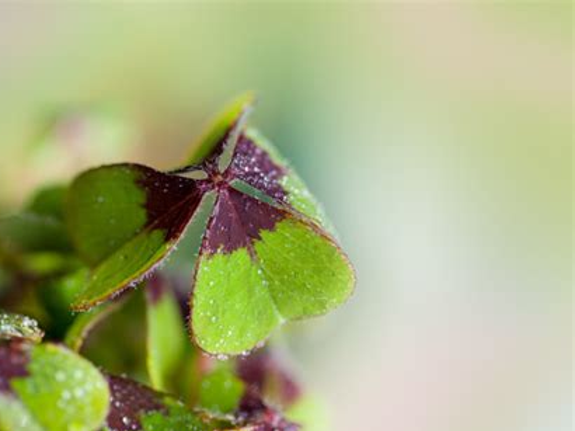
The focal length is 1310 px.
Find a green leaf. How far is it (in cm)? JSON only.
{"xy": [261, 274], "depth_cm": 15.3}
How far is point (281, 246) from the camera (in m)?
0.150
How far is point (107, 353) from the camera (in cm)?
17.3
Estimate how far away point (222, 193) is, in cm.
14.7
